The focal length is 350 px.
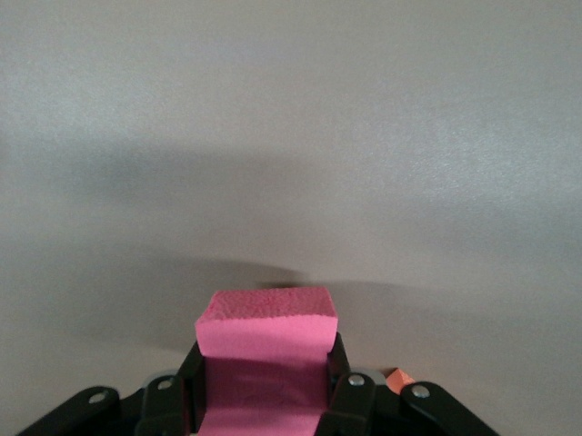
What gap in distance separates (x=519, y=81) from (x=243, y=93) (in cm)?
15.7

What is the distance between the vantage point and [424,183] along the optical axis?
8.17 inches

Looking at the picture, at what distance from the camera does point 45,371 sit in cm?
24.5

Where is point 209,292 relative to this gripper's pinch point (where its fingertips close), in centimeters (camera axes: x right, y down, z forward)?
(-4.3, -1.3, 6.3)

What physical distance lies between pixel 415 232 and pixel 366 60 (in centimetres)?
10.4

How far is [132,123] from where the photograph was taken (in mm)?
214

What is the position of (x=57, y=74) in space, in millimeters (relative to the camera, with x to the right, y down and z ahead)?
(-144, -88, 212)

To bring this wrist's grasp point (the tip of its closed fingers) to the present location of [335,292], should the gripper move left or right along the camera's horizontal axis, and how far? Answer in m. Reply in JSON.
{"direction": "right", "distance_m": 0.037}

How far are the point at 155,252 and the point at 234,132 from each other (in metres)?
0.09

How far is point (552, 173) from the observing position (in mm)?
202

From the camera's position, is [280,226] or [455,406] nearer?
[455,406]

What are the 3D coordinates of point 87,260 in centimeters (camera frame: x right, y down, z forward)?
(-13.5, 2.7, 22.9)

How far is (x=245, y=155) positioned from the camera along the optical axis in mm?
212

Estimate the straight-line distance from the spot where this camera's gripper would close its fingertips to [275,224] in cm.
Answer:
7.8

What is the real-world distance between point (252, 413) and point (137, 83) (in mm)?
191

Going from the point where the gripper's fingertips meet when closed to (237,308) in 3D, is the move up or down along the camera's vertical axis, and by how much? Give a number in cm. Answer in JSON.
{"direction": "up", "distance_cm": 2.4}

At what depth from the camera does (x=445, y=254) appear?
0.21 m

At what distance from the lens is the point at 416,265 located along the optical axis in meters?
0.22

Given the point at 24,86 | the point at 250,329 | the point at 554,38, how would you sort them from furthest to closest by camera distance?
the point at 24,86
the point at 554,38
the point at 250,329

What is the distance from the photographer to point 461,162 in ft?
0.67

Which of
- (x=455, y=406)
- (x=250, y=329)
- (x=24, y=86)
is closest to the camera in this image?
(x=455, y=406)

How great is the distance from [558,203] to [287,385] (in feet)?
0.62

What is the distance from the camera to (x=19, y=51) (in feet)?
0.69

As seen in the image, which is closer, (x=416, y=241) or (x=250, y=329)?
(x=250, y=329)

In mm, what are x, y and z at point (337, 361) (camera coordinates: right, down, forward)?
(17, 53, 131)

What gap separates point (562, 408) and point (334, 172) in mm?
210

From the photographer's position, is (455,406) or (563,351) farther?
(563,351)
